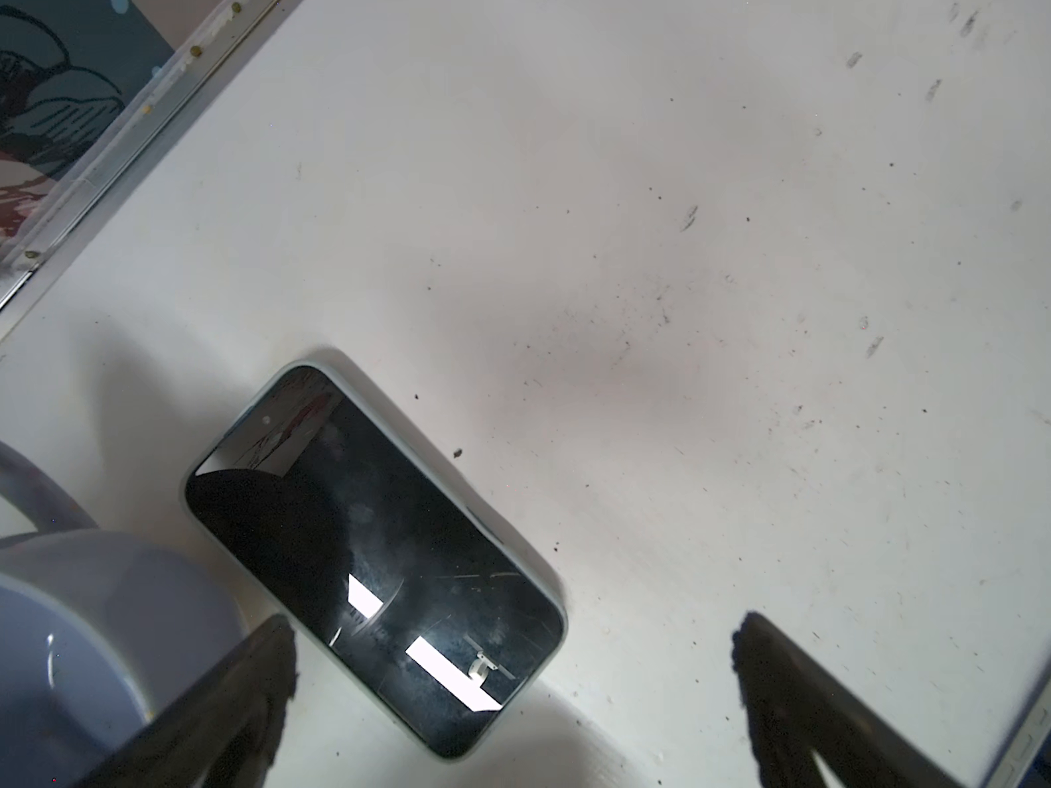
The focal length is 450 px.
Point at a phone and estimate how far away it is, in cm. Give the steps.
Position in the image: (313, 493)
Endpoints: (240, 418), (513, 696)
Apparent size = sqrt((513 - 240)**2 + (696 - 418)**2) = 390 px
True size ~ 14.5 cm
Distance from the camera = focal length * true size / apparent size = 450 * 14.5 / 390 = 16.7 cm
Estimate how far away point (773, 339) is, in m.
0.20
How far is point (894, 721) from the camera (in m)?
0.19
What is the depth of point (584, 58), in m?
0.20
